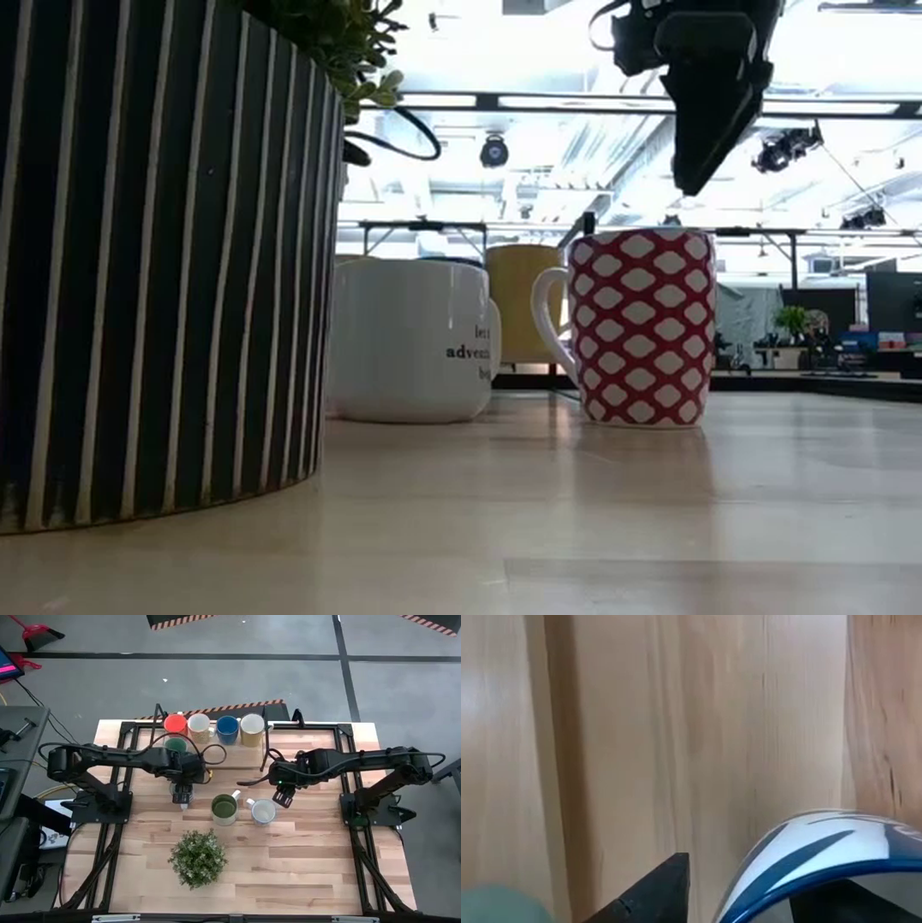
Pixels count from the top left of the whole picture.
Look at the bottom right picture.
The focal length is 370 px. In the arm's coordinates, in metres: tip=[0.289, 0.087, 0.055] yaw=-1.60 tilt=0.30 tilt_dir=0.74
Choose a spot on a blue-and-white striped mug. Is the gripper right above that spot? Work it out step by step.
Blue-and-white striped mug: at (856, 859)
Where the gripper would land: (743, 870)
Offset right in the image ≈ 0.026 m
Offset up in the image ≈ 0.014 m
Image right, in the arm's axes = (cos(yaw), sin(yaw)) = (cos(-1.60), sin(-1.60)) = (-0.029, -1.000)
Image up, in the arm's axes = (-sin(yaw), cos(yaw)) = (1.000, -0.029)
Move = offset right × image right + offset up × image up = 0.026 × (-0.029, -1.000) + 0.014 × (1.000, -0.029) = (0.013, -0.026) m
Goal = tip + move = (0.289, 0.087) + (0.013, -0.026) = (0.302, 0.061) m
Distance to move = √(0.013² + (-0.026)²) = 0.029 m
Lined up (within 0.02 m)? 0.029 ≥ 0.02, so no
